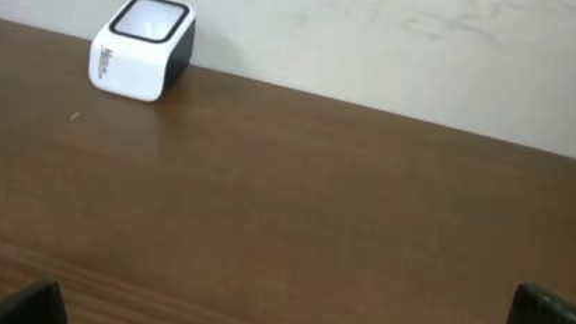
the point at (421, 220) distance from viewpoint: 0.432 m
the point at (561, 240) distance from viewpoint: 0.449 m
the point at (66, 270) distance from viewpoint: 0.306 m
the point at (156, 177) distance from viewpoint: 0.411 m
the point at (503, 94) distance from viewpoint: 0.598 m
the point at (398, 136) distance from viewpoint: 0.577 m
